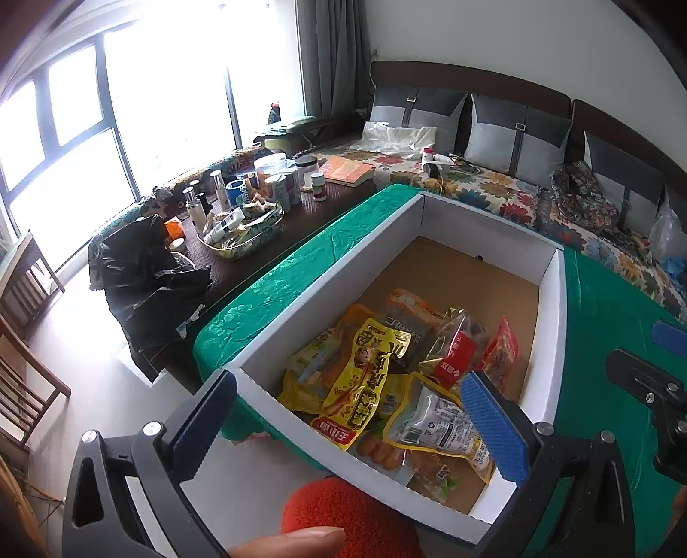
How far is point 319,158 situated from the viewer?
1224mm

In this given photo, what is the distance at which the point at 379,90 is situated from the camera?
1291 mm

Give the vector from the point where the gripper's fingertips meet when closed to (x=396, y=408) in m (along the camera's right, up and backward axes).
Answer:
(0.059, -0.099, -0.160)

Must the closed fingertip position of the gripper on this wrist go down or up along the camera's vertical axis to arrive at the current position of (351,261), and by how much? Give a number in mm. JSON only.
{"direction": "up", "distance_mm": 83}

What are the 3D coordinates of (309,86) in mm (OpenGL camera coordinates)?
(-238, 1339, -1297)

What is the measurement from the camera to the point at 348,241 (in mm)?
576

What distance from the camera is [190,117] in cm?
201.6

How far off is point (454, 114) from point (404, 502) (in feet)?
5.332

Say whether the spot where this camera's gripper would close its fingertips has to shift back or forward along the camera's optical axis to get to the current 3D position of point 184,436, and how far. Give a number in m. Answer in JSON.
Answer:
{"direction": "back", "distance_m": 0.069}

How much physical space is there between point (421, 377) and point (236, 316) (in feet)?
1.058

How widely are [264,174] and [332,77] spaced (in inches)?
45.87

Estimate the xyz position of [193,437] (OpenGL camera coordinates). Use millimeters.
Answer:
(-49, -46, -66)

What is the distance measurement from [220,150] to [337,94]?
73.88 inches

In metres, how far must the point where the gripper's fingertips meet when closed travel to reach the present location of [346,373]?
0.194

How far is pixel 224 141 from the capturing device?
250.0 centimetres

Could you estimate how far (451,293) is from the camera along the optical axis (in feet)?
1.477

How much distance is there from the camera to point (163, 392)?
3.715 ft

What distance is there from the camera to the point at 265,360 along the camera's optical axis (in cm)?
29.3

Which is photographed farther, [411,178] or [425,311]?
[411,178]

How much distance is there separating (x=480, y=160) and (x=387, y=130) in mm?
542

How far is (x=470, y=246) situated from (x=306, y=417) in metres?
0.451

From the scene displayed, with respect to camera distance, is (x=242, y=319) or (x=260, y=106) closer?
(x=242, y=319)

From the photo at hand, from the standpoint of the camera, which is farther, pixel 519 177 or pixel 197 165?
pixel 197 165

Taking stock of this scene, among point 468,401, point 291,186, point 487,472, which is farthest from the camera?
point 291,186

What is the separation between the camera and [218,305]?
0.565 m

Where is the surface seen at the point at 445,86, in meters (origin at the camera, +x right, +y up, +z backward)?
(0.583, 1.230, -1.108)

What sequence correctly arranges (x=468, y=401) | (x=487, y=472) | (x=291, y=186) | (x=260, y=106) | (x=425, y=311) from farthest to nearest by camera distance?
(x=260, y=106) → (x=291, y=186) → (x=425, y=311) → (x=487, y=472) → (x=468, y=401)
